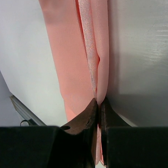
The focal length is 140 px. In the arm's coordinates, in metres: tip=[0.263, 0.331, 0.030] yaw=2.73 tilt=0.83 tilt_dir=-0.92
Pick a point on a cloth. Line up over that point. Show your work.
Cloth: pixel (73, 49)
Spot straight below the gripper: (101, 99)
Error right in the picture ~ -0.032 m
Error up in the picture ~ 0.049 m
Picture right, in the arm's axes = (cos(yaw), sin(yaw)) = (cos(2.73), sin(2.73)) = (-0.916, 0.400)
Picture up, in the arm's axes = (-sin(yaw), cos(yaw)) = (-0.400, -0.916)
Move = error right * picture right + error up * picture up = -0.032 * (-0.916, 0.400) + 0.049 * (-0.400, -0.916) = (0.010, -0.058) m
Target = tip + move = (0.263, 0.331) + (0.010, -0.058) = (0.273, 0.273) m
Distance to move = sqrt(0.010**2 + (-0.058)**2) = 0.059 m
Lined up before moving (within 0.02 m)? 0.059 >= 0.02, so no
